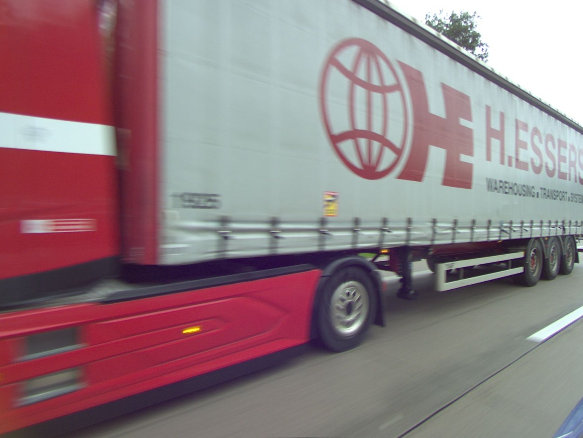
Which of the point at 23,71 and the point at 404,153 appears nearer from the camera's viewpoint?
the point at 23,71

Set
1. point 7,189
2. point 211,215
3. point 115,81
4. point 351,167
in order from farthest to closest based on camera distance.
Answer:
point 351,167, point 211,215, point 115,81, point 7,189

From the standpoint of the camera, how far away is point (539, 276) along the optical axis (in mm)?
7767

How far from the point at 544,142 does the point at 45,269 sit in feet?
29.8

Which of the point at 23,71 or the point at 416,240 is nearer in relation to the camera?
the point at 23,71

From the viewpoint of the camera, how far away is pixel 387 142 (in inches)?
168

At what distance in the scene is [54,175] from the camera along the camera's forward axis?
2.30 m

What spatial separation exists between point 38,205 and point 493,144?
254 inches

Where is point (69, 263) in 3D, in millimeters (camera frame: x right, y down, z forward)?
(-1416, 274, 2380)

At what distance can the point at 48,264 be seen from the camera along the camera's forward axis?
2305mm

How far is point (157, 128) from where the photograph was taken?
2678 millimetres

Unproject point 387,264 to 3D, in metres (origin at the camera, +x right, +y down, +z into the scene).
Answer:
(1.62, 0.73, 5.98)

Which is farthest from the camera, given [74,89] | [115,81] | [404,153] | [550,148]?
[550,148]

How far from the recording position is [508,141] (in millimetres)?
6490

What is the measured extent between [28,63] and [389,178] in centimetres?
349

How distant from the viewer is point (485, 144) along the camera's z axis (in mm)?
5923

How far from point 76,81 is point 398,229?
3584 millimetres

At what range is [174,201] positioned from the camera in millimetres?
2770

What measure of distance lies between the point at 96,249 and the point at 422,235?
383 centimetres

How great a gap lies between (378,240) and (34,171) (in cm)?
327

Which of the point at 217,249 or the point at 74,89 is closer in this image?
the point at 74,89

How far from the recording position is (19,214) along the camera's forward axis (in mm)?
2212

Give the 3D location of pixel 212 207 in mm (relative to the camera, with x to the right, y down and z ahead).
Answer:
(-642, -93, 2977)
